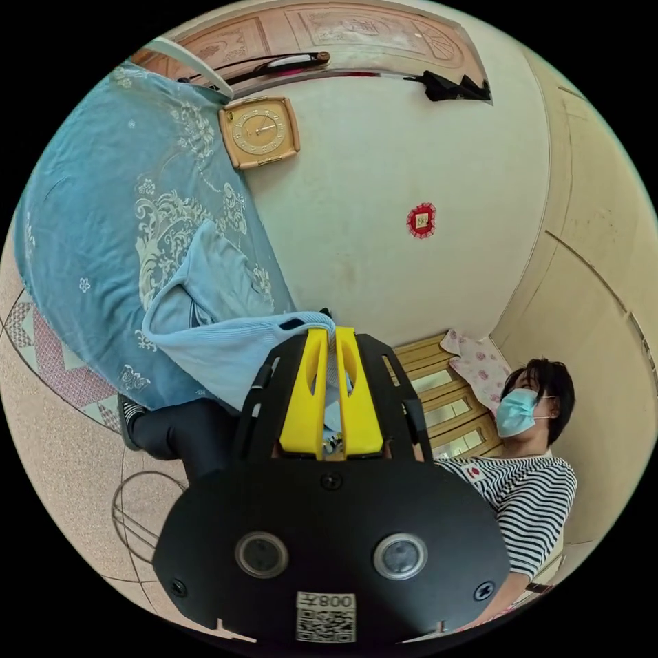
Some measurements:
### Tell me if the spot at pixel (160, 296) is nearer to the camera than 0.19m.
No

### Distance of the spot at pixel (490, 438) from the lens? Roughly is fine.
Roughly 1.4m from the viewpoint.

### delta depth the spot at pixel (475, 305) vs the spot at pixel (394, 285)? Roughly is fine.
It's 0.4m deeper.

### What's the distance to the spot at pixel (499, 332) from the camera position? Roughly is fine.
The depth is 2.6m.

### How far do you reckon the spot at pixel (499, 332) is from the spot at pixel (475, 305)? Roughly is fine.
I'd say 1.2m.

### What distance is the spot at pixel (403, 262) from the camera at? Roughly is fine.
1.5m from the camera.

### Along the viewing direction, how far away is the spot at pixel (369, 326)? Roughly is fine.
2.1m from the camera.

